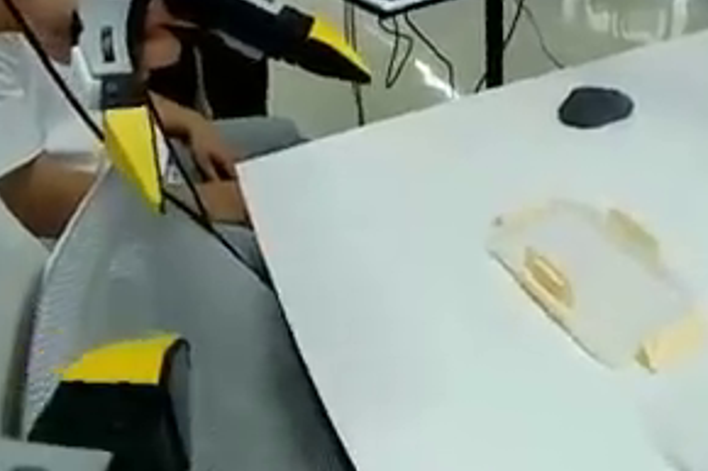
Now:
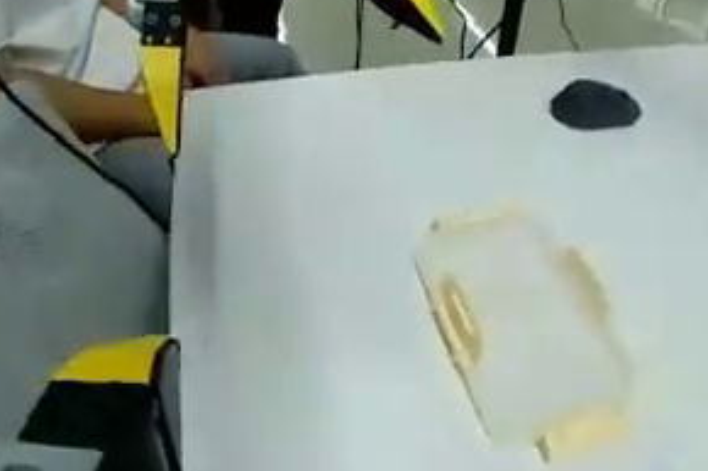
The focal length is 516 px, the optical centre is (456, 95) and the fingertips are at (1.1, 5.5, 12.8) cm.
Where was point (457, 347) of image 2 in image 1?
[550, 301]
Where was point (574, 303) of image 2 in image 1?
[629, 252]
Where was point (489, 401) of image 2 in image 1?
[588, 335]
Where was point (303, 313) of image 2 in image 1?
[411, 310]
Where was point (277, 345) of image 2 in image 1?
[397, 340]
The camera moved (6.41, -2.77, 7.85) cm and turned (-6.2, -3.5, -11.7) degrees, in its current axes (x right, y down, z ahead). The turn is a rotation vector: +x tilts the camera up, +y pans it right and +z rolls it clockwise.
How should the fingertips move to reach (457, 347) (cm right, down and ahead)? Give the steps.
In image 1: (550, 301)
Lens distortion: large, but it mostly cancels out here
With the camera's turn undone = (550, 301) rotated by (6.2, 3.5, 11.7) degrees = (541, 258)
Parallax in y = 258 − 347 = -89 px
Pixels from centre = 258 − 95 = 163 px
Depth = (focal length × move down − pixels from centre × move ahead) ÷ parallax = (516 × (-2.77) − 163 × 7.85) ÷ (-89) = (-1429.32 − 1279.55) ÷ (-89) = -2708.87 ÷ (-89) = 30.4 cm
Right of the camera ≈ 0.1 cm
Down from the camera ≈ 16.3 cm
Offset = (right, down, depth) − fingertips = (0.1, 16.3, 30.4) − (1.1, 5.5, 12.8) = (-1.0, 10.8, 17.6) cm
If I closed now, would that point be between the fingertips? no
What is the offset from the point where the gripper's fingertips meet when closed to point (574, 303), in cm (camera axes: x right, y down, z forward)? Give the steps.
In image 1: (629, 252)
Lens distortion: large, but it mostly cancels out here
With the camera's turn undone = (629, 252) rotated by (6.2, 3.5, 11.7) degrees = (629, 230)
Parallax in y = 230 − 303 = -73 px
Pixels from centre = 230 − 95 = 135 px
Depth = (focal length × move down − pixels from centre × move ahead) ÷ parallax = (516 × (-2.77) − 135 × 7.85) ÷ (-73) = (-1429.32 − 1059.75) ÷ (-73) = -2489.07 ÷ (-73) = 34.1 cm
Right of the camera ≈ 8.5 cm
Down from the camera ≈ 14.9 cm
Offset = (right, down, depth) − fingertips = (8.5, 14.9, 34.1) − (1.1, 5.5, 12.8) = (7.4, 9.4, 21.3) cm
If I closed now, would that point be between the fingertips? no
